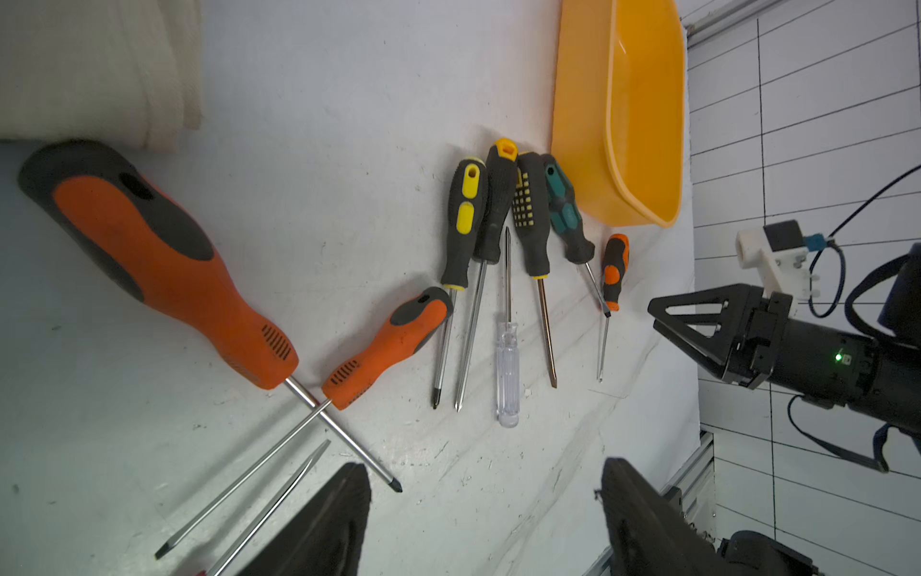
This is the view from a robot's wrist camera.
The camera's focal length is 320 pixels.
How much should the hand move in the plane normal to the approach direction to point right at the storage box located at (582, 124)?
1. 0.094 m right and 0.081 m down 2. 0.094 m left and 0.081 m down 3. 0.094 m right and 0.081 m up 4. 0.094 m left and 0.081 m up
3

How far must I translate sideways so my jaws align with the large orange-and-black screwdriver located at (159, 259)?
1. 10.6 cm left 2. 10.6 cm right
1

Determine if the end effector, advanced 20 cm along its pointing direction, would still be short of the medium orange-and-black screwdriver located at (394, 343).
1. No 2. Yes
1

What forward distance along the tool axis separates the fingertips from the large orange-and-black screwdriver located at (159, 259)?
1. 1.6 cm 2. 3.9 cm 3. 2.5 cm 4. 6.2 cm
2

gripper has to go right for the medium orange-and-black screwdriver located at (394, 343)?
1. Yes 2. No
2

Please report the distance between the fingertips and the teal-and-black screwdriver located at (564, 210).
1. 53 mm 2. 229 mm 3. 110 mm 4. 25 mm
2

